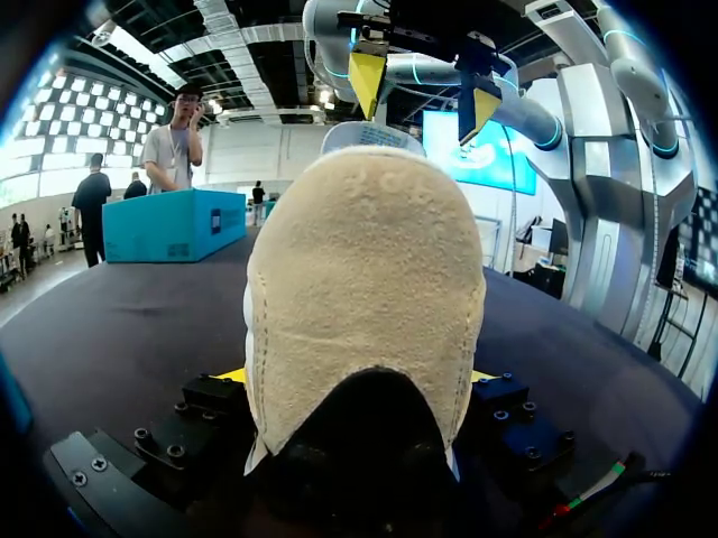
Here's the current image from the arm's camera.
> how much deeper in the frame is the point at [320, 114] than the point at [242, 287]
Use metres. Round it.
5.3 metres
